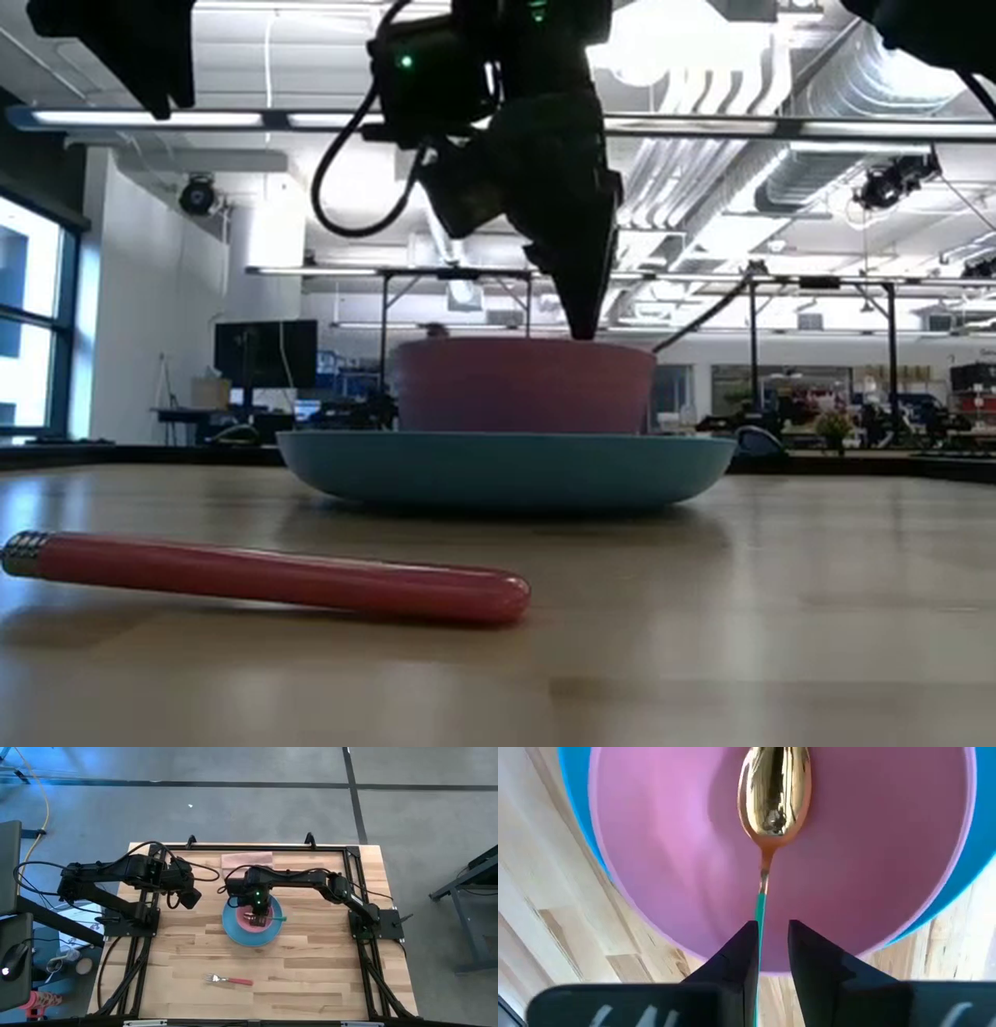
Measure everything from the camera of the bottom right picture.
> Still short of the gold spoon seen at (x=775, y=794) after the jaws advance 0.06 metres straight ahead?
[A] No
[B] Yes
A
